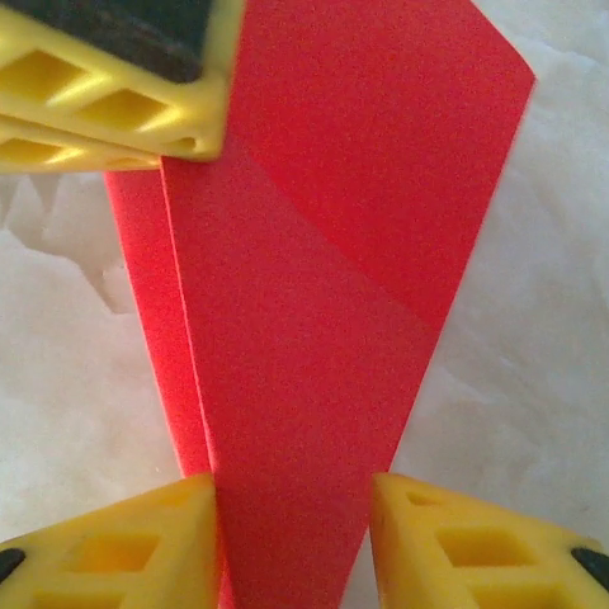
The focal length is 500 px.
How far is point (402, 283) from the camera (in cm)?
12.6
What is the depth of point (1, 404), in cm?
10.8
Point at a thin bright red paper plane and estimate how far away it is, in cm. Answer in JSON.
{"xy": [298, 263], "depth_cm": 10.9}
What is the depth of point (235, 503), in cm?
9.3
